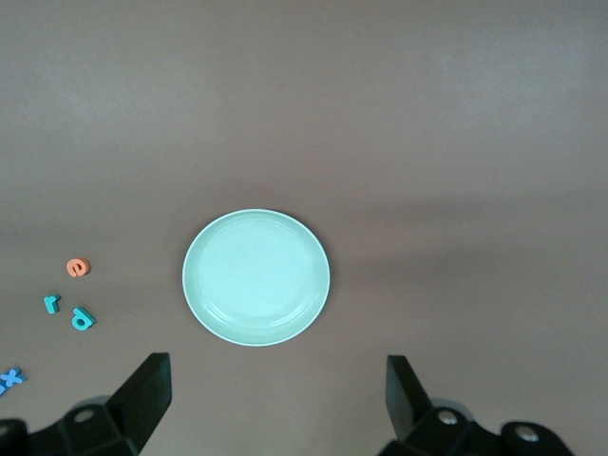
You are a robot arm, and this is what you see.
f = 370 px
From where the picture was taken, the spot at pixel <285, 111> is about 47 cm away.
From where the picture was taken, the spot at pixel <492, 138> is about 49 cm away.
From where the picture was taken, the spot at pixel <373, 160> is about 49 cm away.
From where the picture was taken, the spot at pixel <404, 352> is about 56 cm away.
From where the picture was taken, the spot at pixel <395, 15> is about 45 cm away.
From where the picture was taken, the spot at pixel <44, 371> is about 54 cm away.
